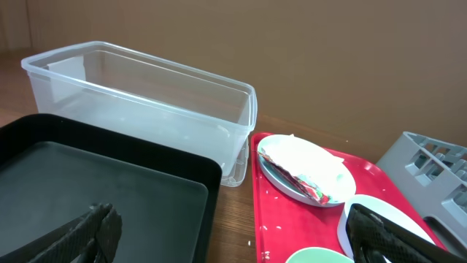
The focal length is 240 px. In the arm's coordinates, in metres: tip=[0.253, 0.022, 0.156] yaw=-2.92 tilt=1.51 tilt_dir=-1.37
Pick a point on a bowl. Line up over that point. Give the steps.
Bowl: pixel (370, 201)
Spot straight below the gripper: below the image
Offset right in the image ~ 0.242 m
Offset up in the image ~ 0.182 m
Image right, in the arm's axes = (cos(yaw), sin(yaw)) = (cos(-2.92), sin(-2.92)) = (-0.976, -0.220)
Image up, in the arm's axes = (-sin(yaw), cos(yaw)) = (0.220, -0.976)
Move = offset right * image right + offset up * image up = 0.242 * (-0.976, -0.220) + 0.182 * (0.220, -0.976) = (-0.196, -0.231) m
Goal = tip + move = (0.253, 0.022) + (-0.196, -0.231) = (0.057, -0.209) m
Length of the move = sqrt((-0.196)**2 + (-0.231)**2) = 0.303 m
Already lined up (within 0.02 m)? 0.303 >= 0.02, so no
